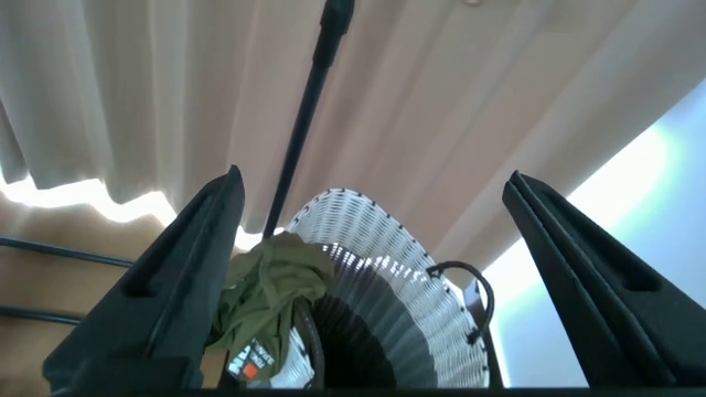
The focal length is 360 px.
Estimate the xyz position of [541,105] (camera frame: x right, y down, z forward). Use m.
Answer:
(0.430, -0.213, 0.805)

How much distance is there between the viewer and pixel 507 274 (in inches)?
44.19

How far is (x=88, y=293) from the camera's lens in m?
0.82

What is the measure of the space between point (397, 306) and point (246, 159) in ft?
1.69

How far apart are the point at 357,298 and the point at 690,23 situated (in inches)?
34.47

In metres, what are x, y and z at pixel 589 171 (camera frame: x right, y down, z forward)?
(0.618, -0.071, 0.919)

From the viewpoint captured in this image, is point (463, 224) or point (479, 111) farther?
point (463, 224)

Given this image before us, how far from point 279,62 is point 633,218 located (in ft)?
2.85

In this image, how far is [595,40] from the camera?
0.70 meters

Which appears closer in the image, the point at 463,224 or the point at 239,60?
the point at 239,60

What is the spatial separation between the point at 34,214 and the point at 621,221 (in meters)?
1.46

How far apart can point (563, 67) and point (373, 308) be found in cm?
67.2

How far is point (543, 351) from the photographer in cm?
94.3

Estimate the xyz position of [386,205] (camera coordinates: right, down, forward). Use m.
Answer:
(0.099, 0.020, 1.037)

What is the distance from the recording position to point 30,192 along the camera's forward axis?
3.032ft

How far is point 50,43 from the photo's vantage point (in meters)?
0.70

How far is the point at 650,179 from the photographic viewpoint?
797 millimetres

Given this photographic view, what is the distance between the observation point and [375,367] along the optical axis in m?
0.85

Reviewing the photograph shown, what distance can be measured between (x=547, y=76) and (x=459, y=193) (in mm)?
374

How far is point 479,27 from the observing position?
0.68m
